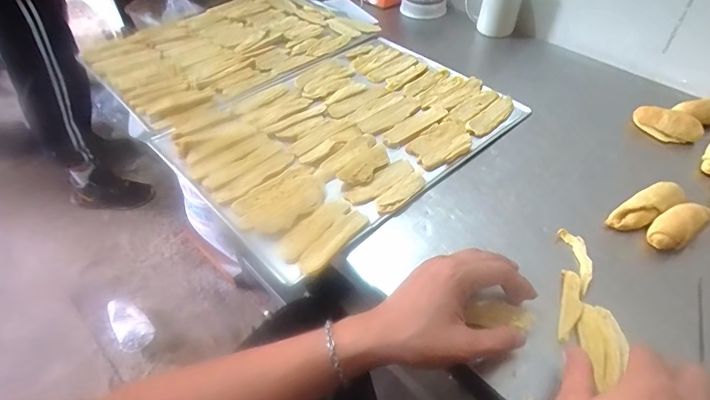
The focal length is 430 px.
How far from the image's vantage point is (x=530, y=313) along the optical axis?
1.317 feet

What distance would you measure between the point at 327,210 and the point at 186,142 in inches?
8.91

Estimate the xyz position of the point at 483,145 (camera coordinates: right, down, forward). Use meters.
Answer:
(0.176, -0.075, 0.587)

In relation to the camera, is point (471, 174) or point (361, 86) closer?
point (471, 174)

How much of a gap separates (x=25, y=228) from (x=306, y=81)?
4.299 ft

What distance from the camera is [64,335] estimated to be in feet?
3.999

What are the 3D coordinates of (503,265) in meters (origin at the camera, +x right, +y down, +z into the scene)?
(0.132, 0.059, 0.381)

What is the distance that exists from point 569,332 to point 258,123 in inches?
17.84

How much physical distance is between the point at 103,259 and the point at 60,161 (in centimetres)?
34.8

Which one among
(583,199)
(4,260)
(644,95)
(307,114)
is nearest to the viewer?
(583,199)

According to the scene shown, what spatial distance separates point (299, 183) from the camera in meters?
0.524

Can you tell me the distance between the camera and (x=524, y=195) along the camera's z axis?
0.516m

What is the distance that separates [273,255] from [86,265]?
119.8 centimetres

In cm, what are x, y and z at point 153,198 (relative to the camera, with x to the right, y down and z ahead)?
(-70.9, -0.5, 150.9)

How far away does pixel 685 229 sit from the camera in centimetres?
45.2

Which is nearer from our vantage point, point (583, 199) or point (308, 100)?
point (583, 199)

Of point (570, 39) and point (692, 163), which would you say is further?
point (570, 39)

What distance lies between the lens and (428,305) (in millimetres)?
354

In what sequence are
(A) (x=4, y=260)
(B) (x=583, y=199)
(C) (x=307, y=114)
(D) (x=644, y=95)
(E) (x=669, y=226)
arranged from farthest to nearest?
(A) (x=4, y=260), (D) (x=644, y=95), (C) (x=307, y=114), (B) (x=583, y=199), (E) (x=669, y=226)

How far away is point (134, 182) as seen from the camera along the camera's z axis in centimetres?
156.7

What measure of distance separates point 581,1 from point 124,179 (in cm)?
152.4

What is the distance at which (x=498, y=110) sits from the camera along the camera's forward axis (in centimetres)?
63.6

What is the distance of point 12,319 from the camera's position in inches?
49.75
